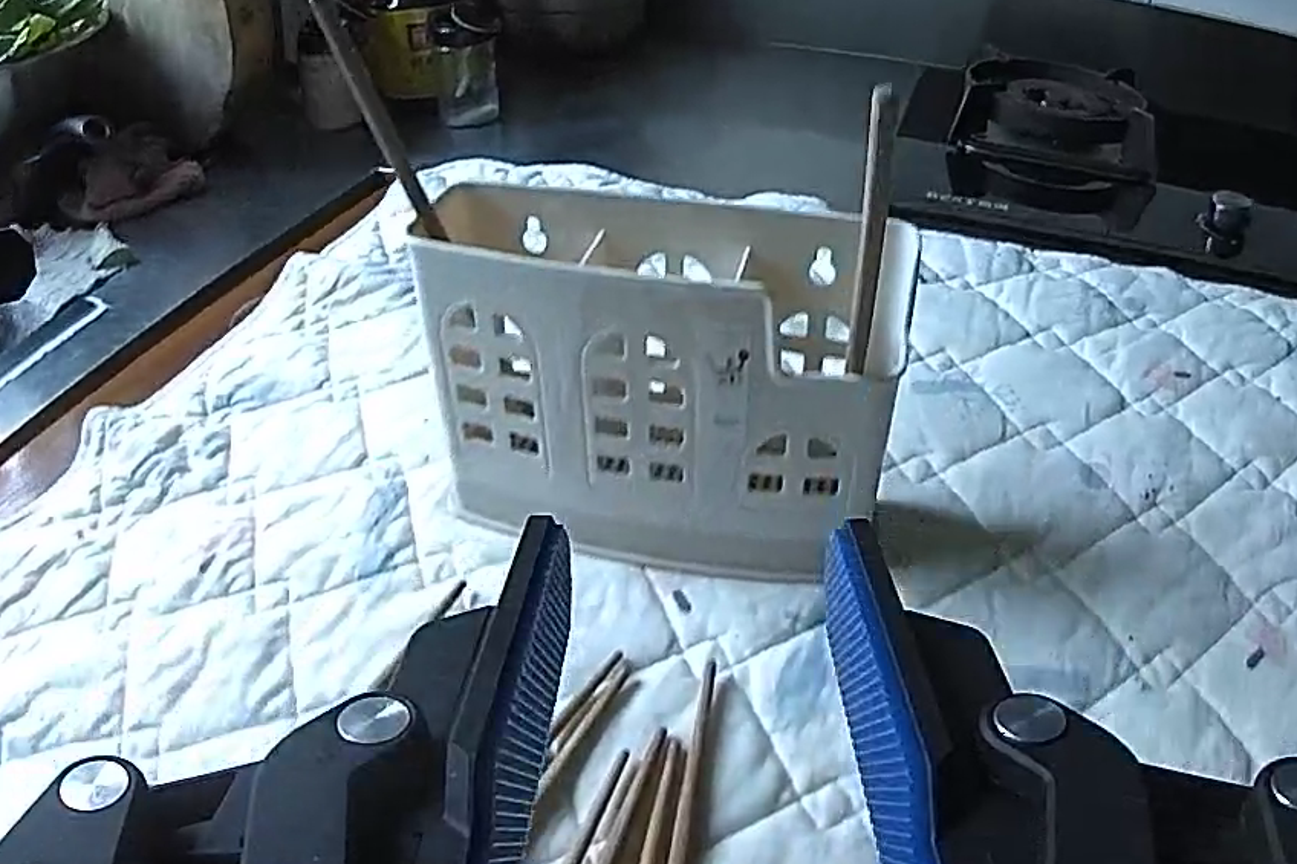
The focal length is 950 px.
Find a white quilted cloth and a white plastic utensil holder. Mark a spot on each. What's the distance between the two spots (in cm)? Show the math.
White quilted cloth: pixel (1146, 480), depth ≈ 43.3 cm
White plastic utensil holder: pixel (644, 376), depth ≈ 34.6 cm
Offset in the image plane ≈ 25.6 cm
Depth offset = 43.3 - 34.6 = 8.7 cm
Distance = sqrt(offset in the image plane^2 + depth offset^2) = sqrt(25.6^2 + 8.7^2) = 27.0 cm
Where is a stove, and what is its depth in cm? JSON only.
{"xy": [1053, 156], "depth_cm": 81.9}
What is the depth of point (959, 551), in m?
0.399
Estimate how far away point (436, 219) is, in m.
0.360
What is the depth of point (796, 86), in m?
1.025
